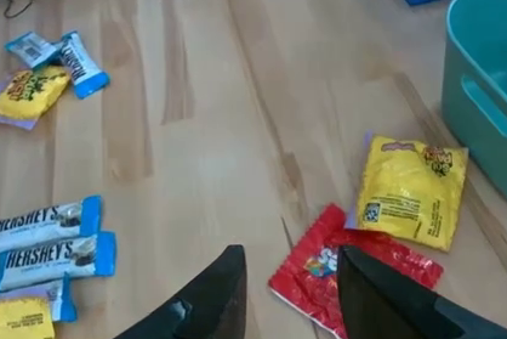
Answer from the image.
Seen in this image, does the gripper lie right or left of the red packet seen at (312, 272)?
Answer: left
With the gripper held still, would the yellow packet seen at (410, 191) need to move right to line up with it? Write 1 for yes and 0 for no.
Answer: 0
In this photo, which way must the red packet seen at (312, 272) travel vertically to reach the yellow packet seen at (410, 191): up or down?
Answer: up
